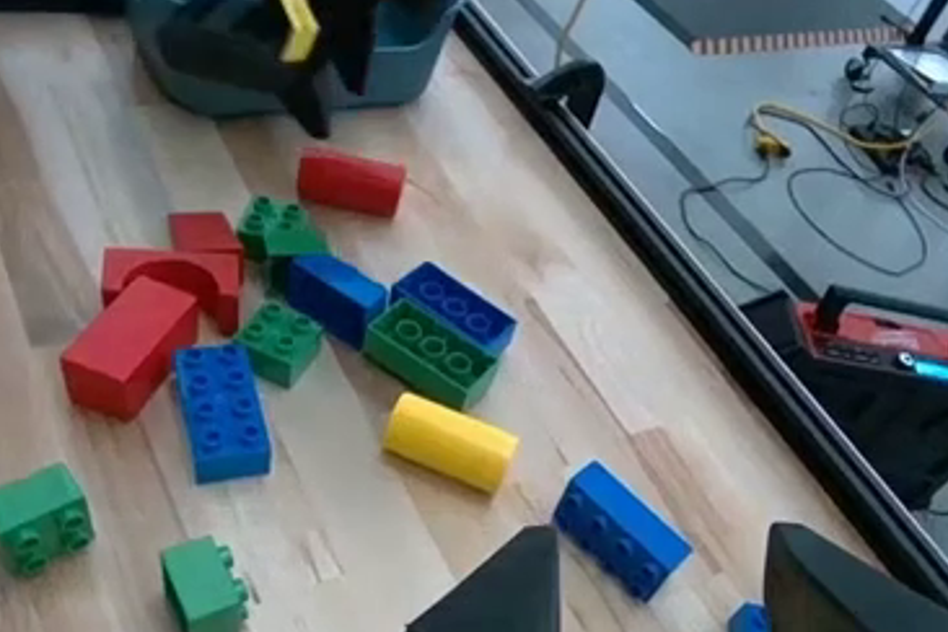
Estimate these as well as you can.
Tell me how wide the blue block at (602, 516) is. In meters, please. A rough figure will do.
0.04 meters
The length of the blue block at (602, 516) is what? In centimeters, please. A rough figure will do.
6 centimeters
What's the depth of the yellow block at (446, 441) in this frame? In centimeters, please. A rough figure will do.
40 centimeters
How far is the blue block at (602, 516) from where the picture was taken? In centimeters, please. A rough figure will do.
40 centimeters
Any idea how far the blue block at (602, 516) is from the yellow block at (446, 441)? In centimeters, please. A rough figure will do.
8 centimeters
